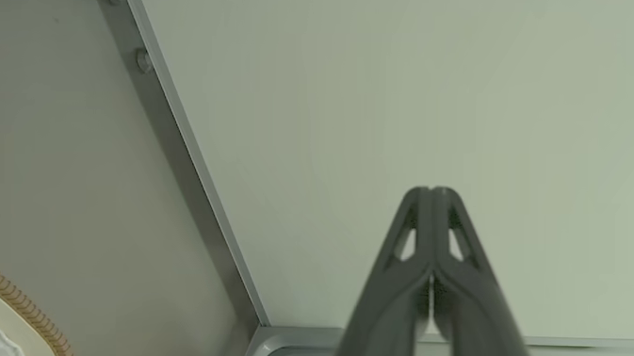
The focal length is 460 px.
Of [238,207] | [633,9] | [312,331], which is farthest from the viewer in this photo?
[312,331]

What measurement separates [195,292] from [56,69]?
0.43m

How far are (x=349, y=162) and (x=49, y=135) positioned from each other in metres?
0.37

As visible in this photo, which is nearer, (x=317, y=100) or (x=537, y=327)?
(x=317, y=100)

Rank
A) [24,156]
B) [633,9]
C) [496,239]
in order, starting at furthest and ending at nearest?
[496,239], [24,156], [633,9]

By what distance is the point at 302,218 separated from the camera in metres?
0.77

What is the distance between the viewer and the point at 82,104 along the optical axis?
26.16 inches

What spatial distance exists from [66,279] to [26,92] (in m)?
0.23

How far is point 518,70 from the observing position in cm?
53.1

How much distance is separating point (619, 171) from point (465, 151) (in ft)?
0.69

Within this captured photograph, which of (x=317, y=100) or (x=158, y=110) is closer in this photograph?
(x=317, y=100)

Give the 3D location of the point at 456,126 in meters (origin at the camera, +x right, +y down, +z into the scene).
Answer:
(0.187, -0.069, 0.600)

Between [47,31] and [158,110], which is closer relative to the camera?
[47,31]

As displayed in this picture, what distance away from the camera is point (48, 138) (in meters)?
0.62

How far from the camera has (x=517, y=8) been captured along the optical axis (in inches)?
19.51

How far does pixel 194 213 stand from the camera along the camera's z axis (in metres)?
0.88

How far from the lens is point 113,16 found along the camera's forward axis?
28.08 inches

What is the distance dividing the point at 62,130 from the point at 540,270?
697 millimetres

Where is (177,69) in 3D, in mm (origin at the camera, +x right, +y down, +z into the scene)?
(-185, -149, 680)

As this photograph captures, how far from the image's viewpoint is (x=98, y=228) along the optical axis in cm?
68.4

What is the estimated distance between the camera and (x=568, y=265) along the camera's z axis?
663mm

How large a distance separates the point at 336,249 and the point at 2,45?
0.51m

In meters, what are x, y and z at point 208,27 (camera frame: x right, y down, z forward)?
(-0.135, -0.193, 0.633)
